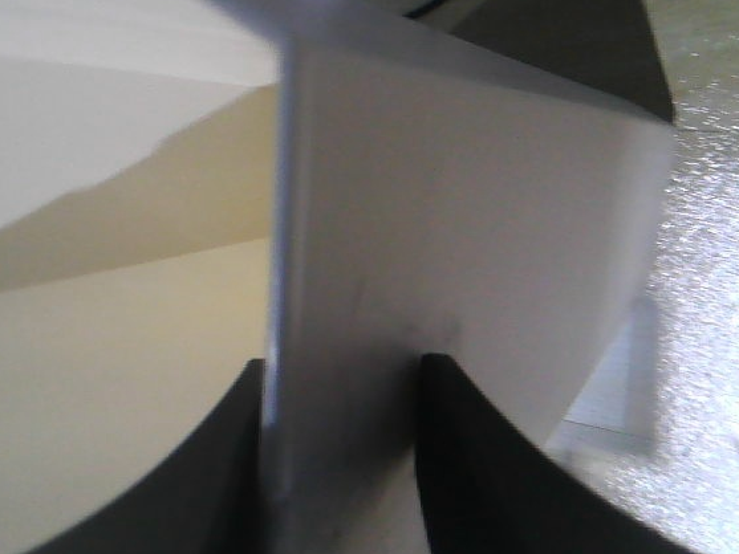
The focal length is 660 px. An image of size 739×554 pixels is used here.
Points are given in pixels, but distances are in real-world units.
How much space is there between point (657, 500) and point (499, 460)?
0.60 metres

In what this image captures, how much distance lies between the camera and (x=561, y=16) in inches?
22.09

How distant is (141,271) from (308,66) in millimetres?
385

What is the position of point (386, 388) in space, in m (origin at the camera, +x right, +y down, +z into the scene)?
(0.003, 0.018, 0.108)

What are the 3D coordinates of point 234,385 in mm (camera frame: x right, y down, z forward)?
(-21, 17, 105)

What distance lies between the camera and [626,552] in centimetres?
6.5

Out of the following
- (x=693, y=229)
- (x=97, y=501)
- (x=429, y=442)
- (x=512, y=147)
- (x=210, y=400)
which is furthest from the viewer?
(x=693, y=229)

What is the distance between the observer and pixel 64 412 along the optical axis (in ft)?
0.98

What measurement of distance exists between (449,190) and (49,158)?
0.31 metres

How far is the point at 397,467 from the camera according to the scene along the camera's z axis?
0.12 metres

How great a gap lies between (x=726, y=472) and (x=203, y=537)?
616 mm

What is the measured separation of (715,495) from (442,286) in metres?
0.57

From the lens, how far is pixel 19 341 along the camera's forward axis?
329 mm

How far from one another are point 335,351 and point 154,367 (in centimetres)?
29.0

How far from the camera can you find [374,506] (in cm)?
11.5

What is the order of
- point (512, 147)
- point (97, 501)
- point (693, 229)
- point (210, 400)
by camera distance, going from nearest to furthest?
1. point (512, 147)
2. point (97, 501)
3. point (210, 400)
4. point (693, 229)

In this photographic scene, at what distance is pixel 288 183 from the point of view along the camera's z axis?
78 millimetres

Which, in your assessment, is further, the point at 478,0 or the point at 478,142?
the point at 478,0

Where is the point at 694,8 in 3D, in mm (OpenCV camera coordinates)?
(264, -219, 537)

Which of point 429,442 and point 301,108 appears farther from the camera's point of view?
point 429,442

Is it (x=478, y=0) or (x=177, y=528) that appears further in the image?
(x=478, y=0)

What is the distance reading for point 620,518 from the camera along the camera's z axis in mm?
72

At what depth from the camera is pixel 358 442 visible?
103 mm
